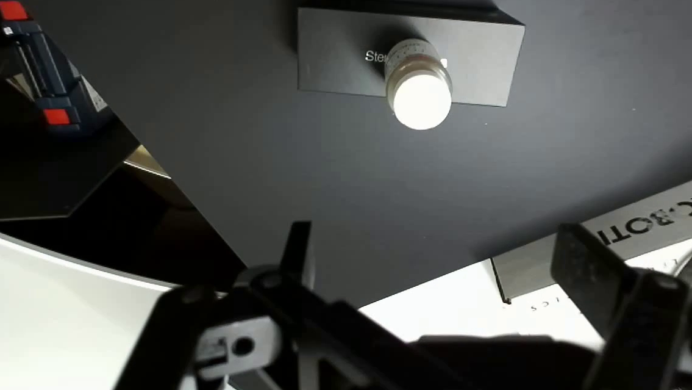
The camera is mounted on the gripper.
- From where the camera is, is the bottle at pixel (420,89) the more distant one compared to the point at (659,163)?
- no
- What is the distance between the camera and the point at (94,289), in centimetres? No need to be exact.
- 106 centimetres
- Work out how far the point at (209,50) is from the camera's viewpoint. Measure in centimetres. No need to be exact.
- 51 centimetres
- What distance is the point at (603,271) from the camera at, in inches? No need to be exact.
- 5 inches
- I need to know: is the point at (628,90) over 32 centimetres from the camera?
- yes
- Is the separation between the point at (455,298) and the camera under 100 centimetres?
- yes
